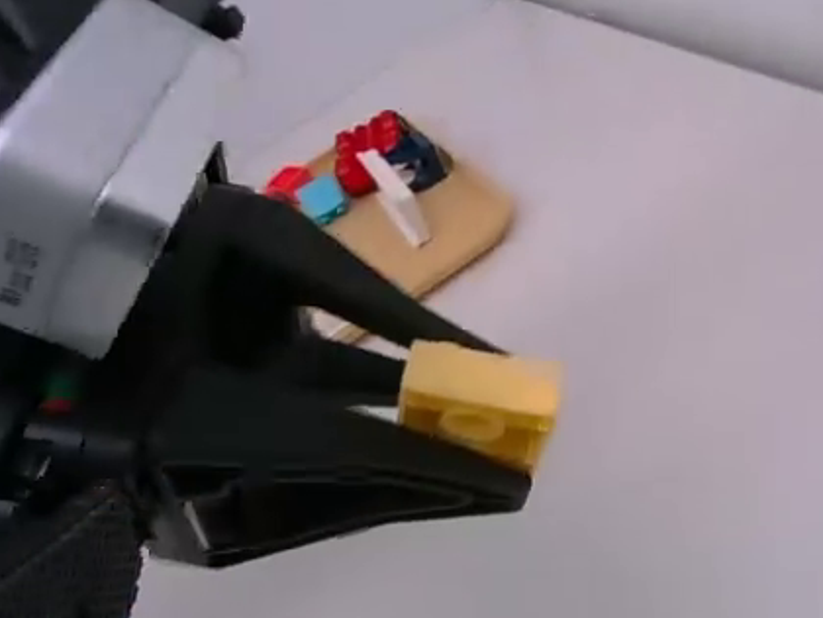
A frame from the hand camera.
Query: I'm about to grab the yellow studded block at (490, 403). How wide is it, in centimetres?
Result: About 2.0 centimetres
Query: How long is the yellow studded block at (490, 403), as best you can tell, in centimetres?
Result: About 3.2 centimetres
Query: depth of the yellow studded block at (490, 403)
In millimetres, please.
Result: About 155 millimetres
